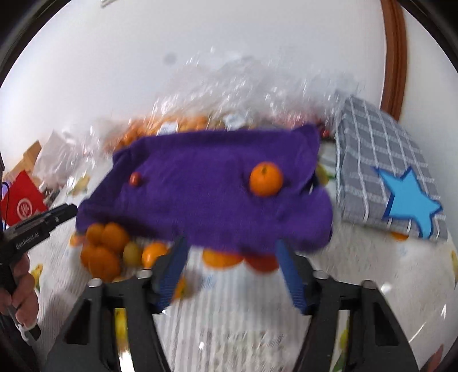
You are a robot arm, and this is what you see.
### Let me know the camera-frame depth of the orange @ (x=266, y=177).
20.9 cm.

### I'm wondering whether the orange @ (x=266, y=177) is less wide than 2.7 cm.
no

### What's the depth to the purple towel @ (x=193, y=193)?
24.7 cm, roughly.

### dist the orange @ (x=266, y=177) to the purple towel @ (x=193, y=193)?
Roughly 10.5 cm in a straight line.

